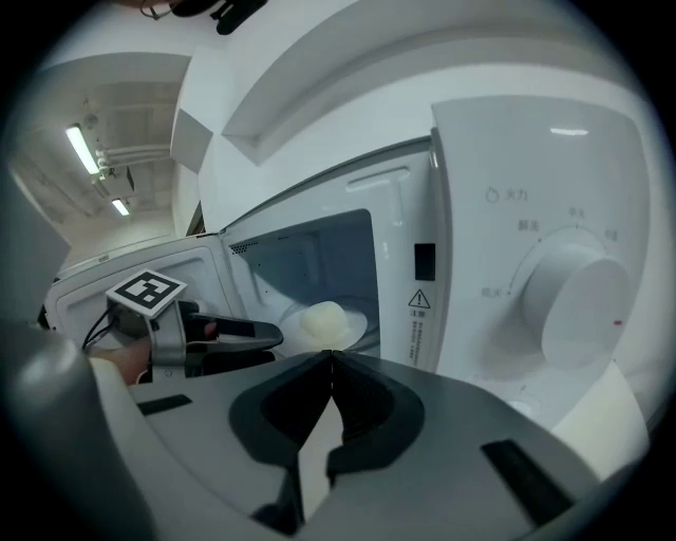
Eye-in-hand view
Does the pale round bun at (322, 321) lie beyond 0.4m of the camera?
Nope.

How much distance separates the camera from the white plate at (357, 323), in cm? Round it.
Roughly 25cm.

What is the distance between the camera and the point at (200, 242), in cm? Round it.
Roughly 22cm.

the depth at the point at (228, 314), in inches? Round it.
Roughly 11in.

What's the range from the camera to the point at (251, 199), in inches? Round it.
Roughly 24in.

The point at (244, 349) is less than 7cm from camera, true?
Nope.

